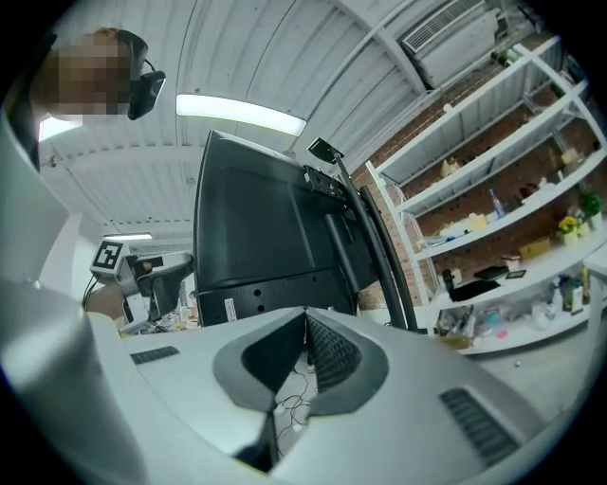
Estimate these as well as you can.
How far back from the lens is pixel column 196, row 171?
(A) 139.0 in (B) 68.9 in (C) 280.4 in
B
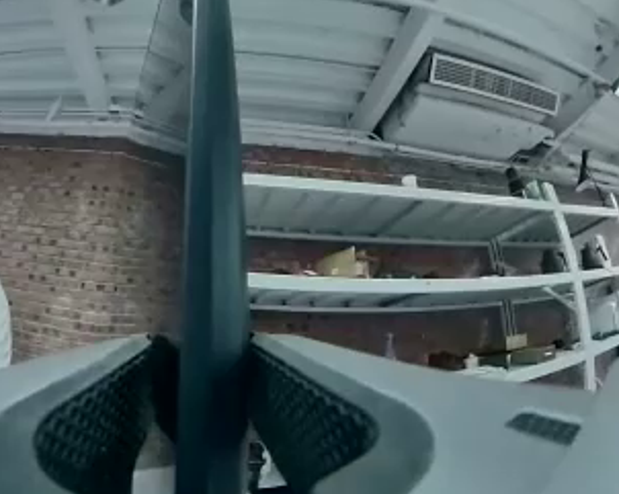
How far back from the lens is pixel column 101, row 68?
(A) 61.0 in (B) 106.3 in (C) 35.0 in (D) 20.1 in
A
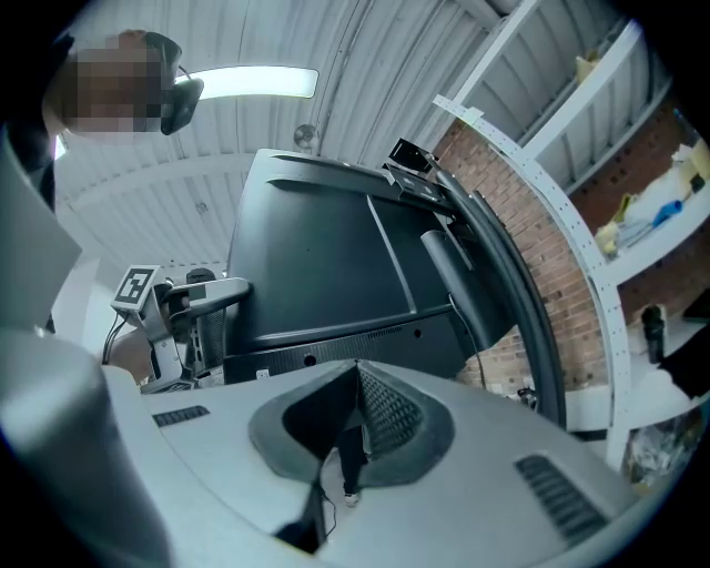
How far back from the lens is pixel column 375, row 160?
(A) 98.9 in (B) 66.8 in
B
